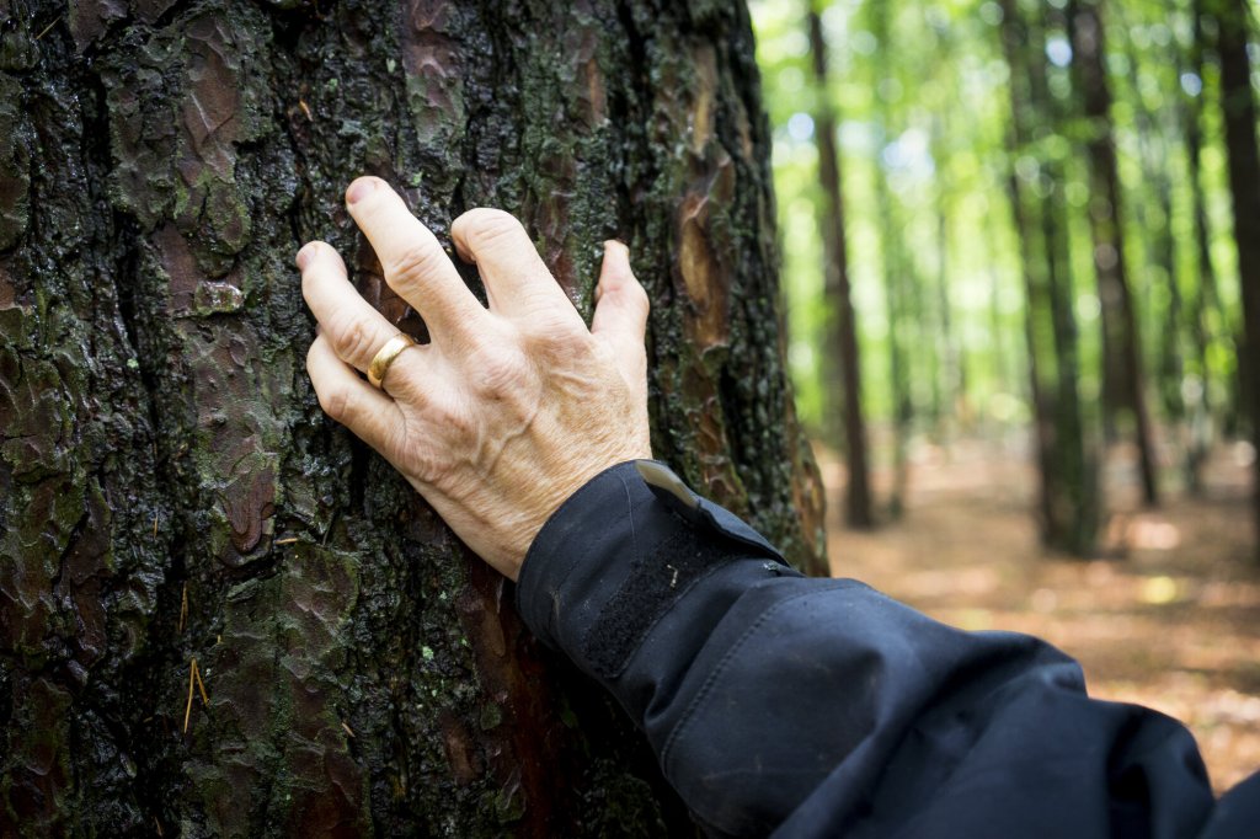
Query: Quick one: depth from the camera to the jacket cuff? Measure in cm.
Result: 57.0
